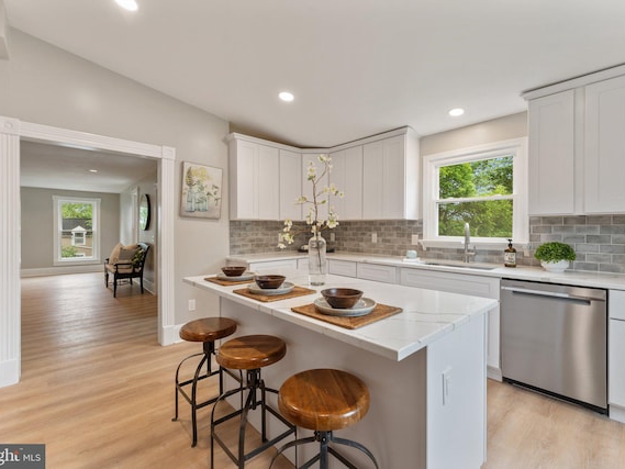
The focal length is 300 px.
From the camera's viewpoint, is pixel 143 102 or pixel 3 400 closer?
pixel 3 400

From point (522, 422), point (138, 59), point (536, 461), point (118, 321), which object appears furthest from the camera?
point (118, 321)

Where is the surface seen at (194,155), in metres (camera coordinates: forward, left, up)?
(3.65, 1.39, 0.94)

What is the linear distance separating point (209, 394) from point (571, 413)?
258 centimetres

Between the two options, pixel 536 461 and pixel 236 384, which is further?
pixel 236 384

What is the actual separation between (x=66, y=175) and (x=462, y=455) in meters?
8.58

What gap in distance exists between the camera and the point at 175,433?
1.92 meters

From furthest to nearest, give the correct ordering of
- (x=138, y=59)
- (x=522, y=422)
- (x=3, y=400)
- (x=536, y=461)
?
(x=138, y=59) > (x=3, y=400) > (x=522, y=422) > (x=536, y=461)

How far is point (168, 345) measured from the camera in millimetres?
3372

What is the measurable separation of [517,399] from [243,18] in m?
3.43

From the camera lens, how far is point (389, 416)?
1.23 meters

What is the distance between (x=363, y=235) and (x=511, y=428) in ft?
9.26

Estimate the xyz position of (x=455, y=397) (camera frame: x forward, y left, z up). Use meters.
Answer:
(1.27, -0.61, -0.69)

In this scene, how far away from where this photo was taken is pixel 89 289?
21.1ft

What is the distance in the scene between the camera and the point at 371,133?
3.74 m

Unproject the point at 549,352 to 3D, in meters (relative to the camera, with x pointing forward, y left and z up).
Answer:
(2.18, -1.74, -0.86)

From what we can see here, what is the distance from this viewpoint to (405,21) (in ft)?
6.50

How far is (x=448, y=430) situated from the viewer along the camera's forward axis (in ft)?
4.05

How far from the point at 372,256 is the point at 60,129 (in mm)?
3543

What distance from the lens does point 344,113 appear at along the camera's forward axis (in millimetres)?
3351

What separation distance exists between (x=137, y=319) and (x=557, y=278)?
15.9ft

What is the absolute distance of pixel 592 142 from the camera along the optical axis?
2211 millimetres
